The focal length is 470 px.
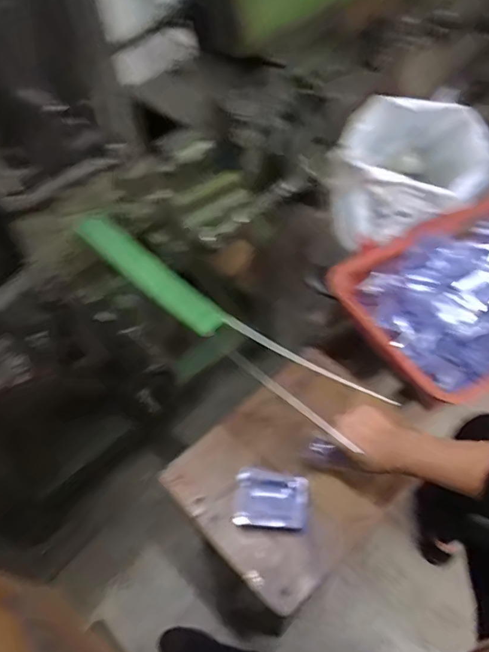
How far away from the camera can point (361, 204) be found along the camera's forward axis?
3.401 ft

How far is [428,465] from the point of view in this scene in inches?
20.04

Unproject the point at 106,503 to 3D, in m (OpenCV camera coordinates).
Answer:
(-0.303, 0.389, 1.025)

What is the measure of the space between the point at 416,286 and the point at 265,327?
41.9cm

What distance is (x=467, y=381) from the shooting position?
0.902 meters

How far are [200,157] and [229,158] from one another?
0.050m

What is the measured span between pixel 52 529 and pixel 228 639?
422 millimetres

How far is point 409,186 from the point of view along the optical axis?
96.8 centimetres

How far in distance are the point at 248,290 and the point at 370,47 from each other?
58.9 centimetres

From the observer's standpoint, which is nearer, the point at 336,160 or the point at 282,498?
the point at 282,498

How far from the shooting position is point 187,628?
0.913 metres

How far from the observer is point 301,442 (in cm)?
64.8

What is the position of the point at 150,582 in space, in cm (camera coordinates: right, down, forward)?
(-19.9, 54.3, 97.9)

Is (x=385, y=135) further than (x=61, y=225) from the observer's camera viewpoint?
Yes

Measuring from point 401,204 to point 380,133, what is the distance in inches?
11.48

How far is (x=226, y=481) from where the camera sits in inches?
25.44

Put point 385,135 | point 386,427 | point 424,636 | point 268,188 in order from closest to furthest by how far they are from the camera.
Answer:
point 386,427 → point 268,188 → point 424,636 → point 385,135

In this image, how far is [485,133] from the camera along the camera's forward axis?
1.088 metres

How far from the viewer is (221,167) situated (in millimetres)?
770

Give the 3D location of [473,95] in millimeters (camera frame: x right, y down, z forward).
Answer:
(1024, -1029, 2135)

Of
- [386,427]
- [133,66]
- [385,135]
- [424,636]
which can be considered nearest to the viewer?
[386,427]

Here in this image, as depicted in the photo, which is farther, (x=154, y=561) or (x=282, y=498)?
(x=154, y=561)

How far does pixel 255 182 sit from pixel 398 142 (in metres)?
0.594
